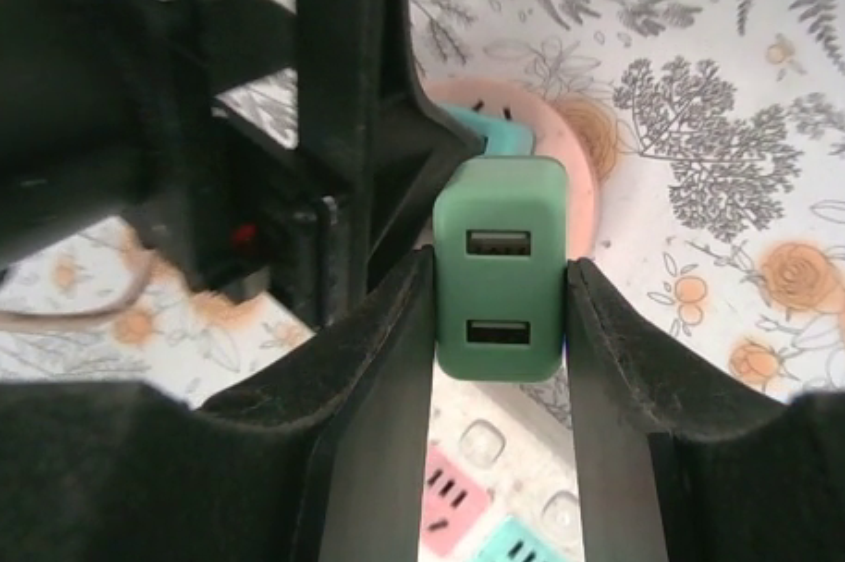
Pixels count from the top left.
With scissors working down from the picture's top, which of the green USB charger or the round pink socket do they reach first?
The round pink socket
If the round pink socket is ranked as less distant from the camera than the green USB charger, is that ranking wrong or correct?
Wrong
